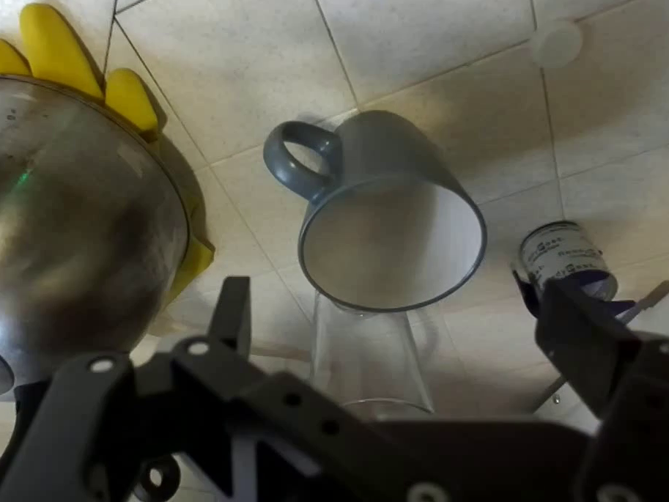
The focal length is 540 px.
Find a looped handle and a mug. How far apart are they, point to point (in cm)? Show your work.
Looped handle: pixel (301, 180), depth ~ 27.2 cm
Mug: pixel (392, 231), depth ~ 29.4 cm
Difference in the image plane ~ 5.6 cm
Depth difference = 29.4 - 27.2 = 2.2 cm
Distance = sqrt(difference in the image plane**2 + depth difference**2) = sqrt(5.6**2 + 2.2**2) = 6.0 cm
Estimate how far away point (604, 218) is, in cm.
39.8
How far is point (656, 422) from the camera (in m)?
0.086
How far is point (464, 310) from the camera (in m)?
0.465
